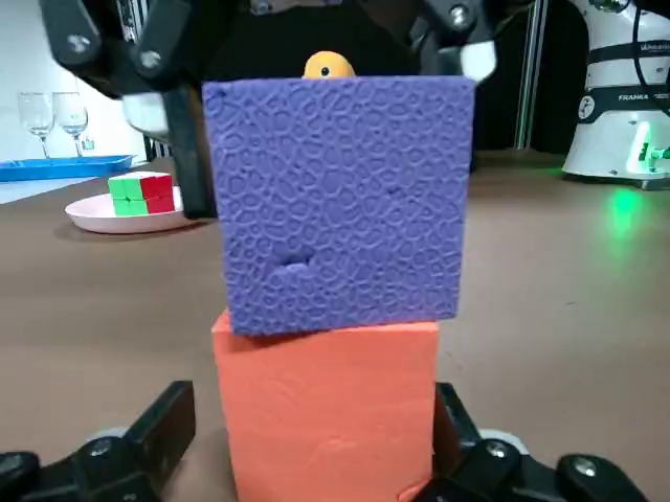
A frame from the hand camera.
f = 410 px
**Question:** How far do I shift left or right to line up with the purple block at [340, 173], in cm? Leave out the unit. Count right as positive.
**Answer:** +1.0

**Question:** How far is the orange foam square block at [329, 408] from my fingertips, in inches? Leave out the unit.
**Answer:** 1.9

